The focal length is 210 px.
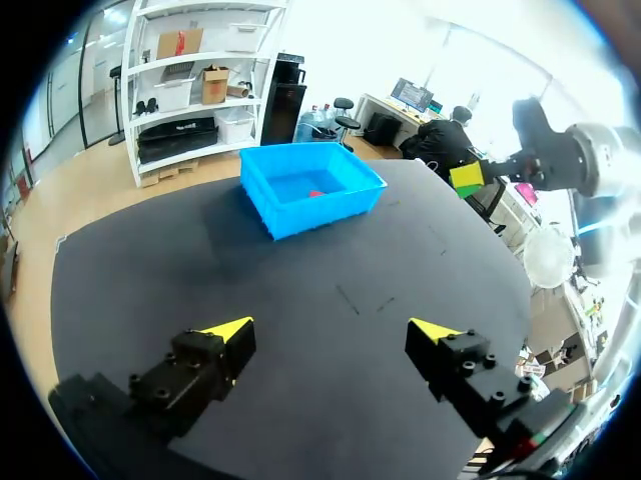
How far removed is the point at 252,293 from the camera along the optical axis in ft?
0.804

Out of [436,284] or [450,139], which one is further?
[450,139]

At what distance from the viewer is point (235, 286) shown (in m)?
0.245

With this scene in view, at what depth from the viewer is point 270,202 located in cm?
26.0

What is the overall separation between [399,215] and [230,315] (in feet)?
1.271

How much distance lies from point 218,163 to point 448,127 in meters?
2.059

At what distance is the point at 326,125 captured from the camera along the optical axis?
80.77 inches

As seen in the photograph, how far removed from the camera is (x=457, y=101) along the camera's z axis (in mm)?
2107

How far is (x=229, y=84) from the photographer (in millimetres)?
1282

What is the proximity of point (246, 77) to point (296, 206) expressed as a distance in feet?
6.563

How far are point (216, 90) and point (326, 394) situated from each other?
1670 millimetres

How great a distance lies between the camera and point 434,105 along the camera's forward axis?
7.643 feet

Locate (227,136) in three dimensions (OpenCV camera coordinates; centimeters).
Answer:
(-85.0, -90.3, 144.0)

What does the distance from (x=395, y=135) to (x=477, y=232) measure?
109.03 inches

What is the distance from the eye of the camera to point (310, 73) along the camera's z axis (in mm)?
1680

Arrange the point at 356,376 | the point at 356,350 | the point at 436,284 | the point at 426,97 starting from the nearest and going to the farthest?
the point at 356,376, the point at 356,350, the point at 436,284, the point at 426,97

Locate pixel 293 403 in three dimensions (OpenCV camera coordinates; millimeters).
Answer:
(-38, 166, 172)

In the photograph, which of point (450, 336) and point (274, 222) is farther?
point (274, 222)

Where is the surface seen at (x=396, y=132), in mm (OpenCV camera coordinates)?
(988, -1681, 2724)

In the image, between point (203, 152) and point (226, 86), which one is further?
point (203, 152)

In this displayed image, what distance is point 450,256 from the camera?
1.371 ft

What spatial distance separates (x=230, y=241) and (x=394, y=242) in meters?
0.284

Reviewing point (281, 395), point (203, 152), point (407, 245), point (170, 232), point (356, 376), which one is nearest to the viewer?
point (281, 395)
